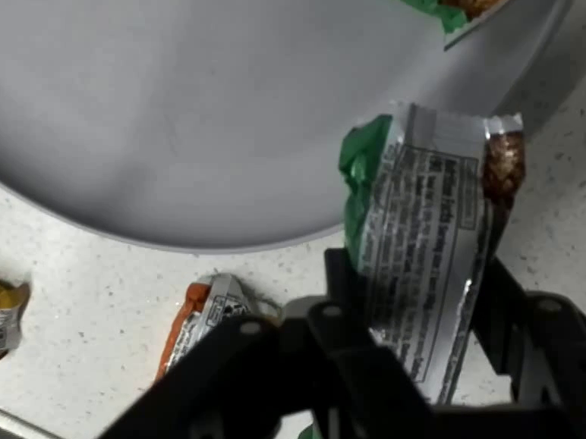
1. At what distance from the camera does the silver-backed green bar at (x=424, y=252) appear? In centimeters, please.
I'd say 13.9 centimetres.
2. Guess how far the spot at pixel (x=356, y=428) is from the lens. In centimeters, please.
8.8 centimetres.
3. Which is nearer to the camera, would you say: the spot at pixel (x=236, y=255) or the spot at pixel (x=425, y=32)?
The spot at pixel (x=425, y=32) is nearer the lens.
4. The spot at pixel (x=236, y=255) from the silver-backed green bar at (x=424, y=252), distance? In centimeters, please.
~12.3 centimetres
5. Estimate the camera's range to the spot at pixel (x=236, y=73). In centimeters, please.
The spot at pixel (x=236, y=73) sits about 21.0 centimetres away.
6. Is it more than 20 centimetres from the camera to the spot at pixel (x=93, y=309)? (Y/N)
Y
7. What's the camera's distance to the spot at pixel (x=558, y=105)? In centimeters, please.
20.3 centimetres, roughly.
8. distance camera the spot at pixel (x=499, y=58)
In centimeters, please.
It's roughly 19.1 centimetres from the lens.
